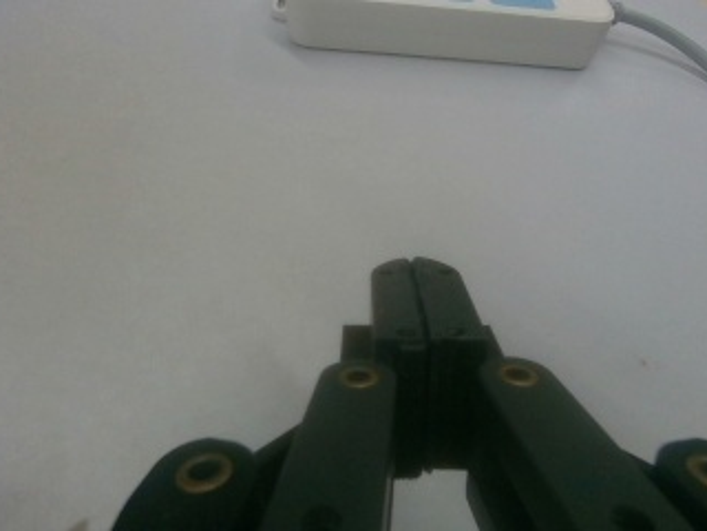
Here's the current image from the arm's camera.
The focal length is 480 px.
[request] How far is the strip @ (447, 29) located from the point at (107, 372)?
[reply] 21.4 cm
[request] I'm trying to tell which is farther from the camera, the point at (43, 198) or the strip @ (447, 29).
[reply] The strip @ (447, 29)
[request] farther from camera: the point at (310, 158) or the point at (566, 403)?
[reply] The point at (310, 158)
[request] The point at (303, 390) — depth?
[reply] 15.3 cm
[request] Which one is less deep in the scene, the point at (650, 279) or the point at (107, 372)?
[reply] The point at (107, 372)
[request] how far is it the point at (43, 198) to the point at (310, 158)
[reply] 10.4 cm
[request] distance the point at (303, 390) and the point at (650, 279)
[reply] 14.4 cm
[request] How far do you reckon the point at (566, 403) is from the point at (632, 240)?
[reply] 16.3 cm
